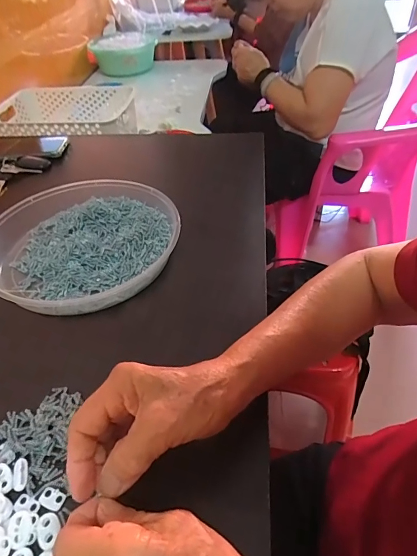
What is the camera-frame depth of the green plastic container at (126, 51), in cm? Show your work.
Edges: (86, 48), (156, 45)
True size across the view ≈ 24.4 cm
Apparent size = sqrt((156 - 86)^2 + (48 - 45)^2) = 70 px
Focal length ≈ 380 px
Depth = focal length * true size / apparent size = 380 * 24.4 / 70 = 132.5 cm
